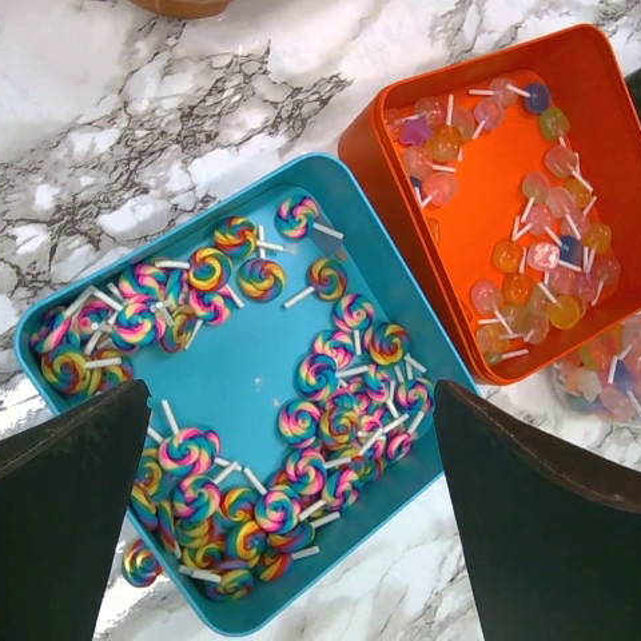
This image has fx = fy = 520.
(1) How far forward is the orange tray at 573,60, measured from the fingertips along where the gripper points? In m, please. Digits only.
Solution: 0.287
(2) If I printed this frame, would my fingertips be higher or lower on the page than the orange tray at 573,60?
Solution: lower
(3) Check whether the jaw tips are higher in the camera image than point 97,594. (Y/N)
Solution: Y
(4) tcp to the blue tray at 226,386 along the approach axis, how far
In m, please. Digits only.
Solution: 0.086
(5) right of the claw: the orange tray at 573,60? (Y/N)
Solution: Y
